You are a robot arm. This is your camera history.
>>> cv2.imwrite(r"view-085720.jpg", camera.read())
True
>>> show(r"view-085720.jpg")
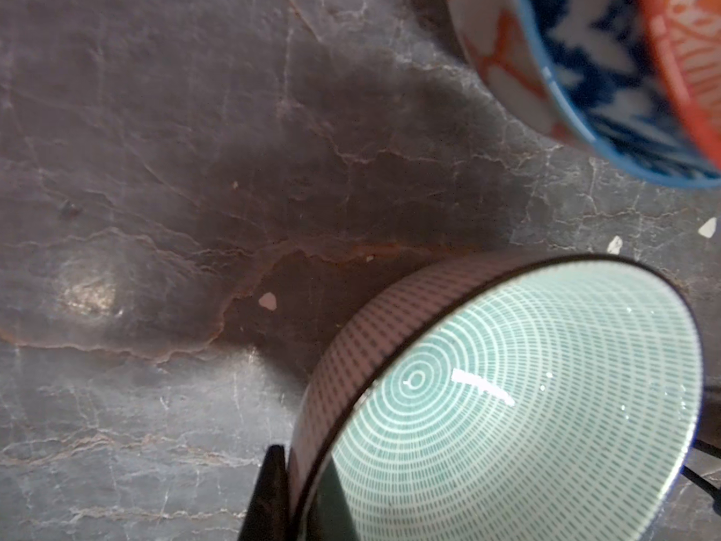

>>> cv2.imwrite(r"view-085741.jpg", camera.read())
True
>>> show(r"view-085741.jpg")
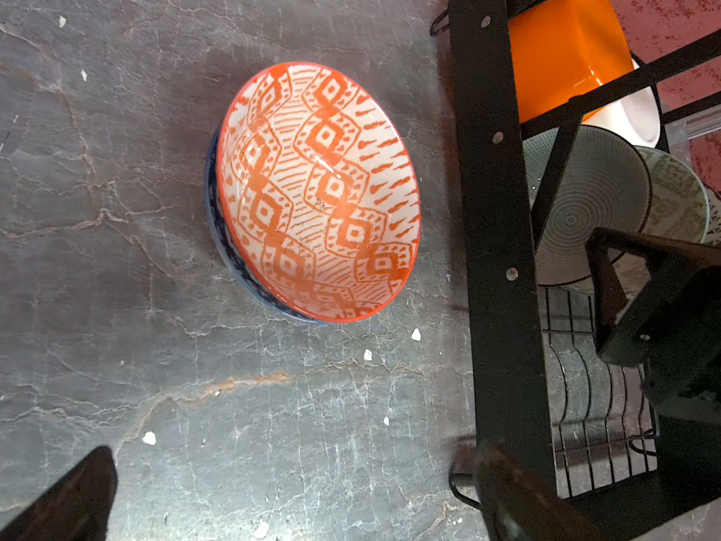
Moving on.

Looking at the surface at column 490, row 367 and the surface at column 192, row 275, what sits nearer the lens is the surface at column 192, row 275.
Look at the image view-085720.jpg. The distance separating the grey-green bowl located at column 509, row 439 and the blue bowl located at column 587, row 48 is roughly 11.5 cm.
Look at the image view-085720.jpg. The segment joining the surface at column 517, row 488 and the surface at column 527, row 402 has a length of 2.6 cm.
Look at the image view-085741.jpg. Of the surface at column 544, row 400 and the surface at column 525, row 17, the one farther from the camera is the surface at column 525, row 17.
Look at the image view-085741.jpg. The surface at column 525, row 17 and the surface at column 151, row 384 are 35.8 cm apart.
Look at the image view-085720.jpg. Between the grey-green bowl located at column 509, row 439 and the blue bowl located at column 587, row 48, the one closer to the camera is the blue bowl.
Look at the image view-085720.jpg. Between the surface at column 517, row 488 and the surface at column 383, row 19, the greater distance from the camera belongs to the surface at column 517, row 488.
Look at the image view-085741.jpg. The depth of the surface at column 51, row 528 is 6.3 cm.
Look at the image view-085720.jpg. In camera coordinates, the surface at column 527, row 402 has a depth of 13.5 cm.
